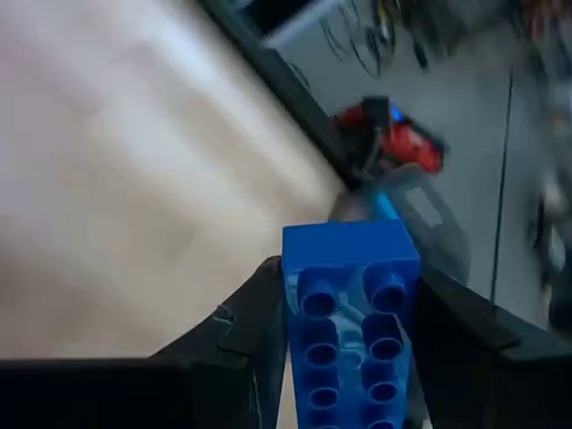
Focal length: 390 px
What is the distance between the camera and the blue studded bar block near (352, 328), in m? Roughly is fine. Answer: It's 0.1 metres away.
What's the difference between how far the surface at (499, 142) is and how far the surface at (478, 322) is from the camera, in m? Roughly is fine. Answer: 3.4 metres, approximately.
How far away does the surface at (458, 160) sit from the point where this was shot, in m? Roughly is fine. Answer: Somewhere near 2.7 metres.
